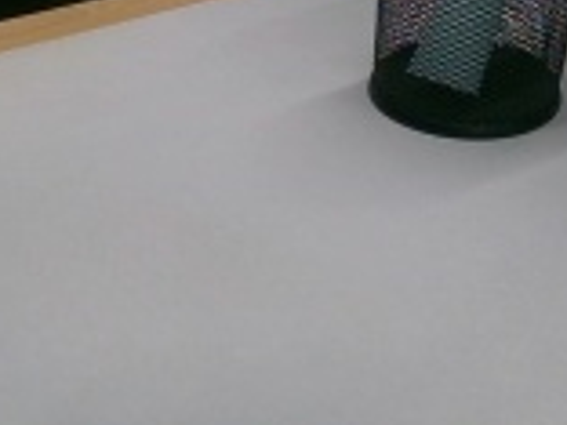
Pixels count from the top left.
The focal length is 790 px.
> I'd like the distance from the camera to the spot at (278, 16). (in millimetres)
around 430 mm
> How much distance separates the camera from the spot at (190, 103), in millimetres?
around 352 mm
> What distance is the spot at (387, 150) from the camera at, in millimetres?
around 318 mm
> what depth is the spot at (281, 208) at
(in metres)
around 0.287 m
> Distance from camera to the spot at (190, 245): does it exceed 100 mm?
yes
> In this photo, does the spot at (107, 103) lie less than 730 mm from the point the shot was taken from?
yes
